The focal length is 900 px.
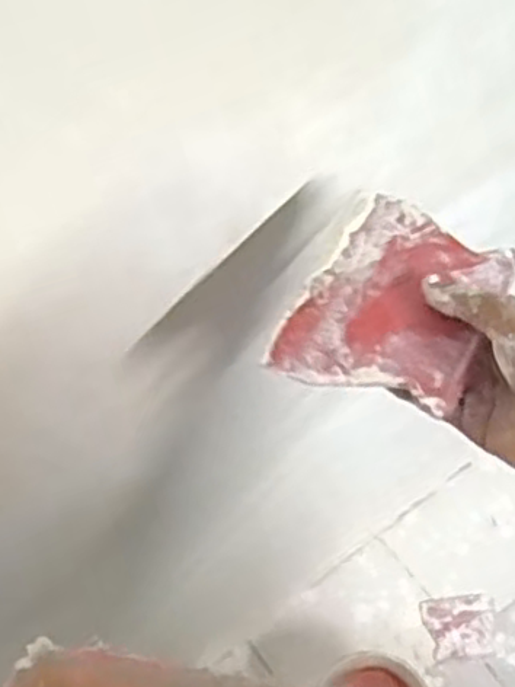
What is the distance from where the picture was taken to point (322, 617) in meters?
1.54

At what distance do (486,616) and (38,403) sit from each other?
1.18 meters

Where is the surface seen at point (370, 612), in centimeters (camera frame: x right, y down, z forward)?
(19.8, 46.9, 154.4)

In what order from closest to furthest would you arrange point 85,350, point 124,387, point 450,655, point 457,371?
point 457,371 → point 85,350 → point 124,387 → point 450,655

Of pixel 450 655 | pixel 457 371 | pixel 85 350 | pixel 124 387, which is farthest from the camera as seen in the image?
pixel 450 655

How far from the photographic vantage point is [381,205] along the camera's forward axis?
52.0 cm

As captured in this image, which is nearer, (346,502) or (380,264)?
(380,264)

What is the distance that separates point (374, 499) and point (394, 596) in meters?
0.17

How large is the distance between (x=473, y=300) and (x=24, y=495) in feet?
1.22

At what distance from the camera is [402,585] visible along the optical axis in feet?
5.13

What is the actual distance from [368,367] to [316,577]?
1149 mm

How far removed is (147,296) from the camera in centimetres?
55.7

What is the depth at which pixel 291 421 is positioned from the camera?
95.9 cm

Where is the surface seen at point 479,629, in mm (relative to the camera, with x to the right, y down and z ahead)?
(382, 491, 1512)

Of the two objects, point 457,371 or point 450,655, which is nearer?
point 457,371

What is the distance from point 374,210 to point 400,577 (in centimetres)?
117.3

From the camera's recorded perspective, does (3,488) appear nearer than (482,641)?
Yes

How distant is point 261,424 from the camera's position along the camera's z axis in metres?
0.91

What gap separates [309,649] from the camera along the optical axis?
1.52m

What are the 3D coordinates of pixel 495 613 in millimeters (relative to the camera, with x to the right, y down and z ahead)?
(412, 466, 1524)

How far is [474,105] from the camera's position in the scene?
649 mm

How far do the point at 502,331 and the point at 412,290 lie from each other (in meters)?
0.07

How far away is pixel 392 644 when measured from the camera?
5.002 ft
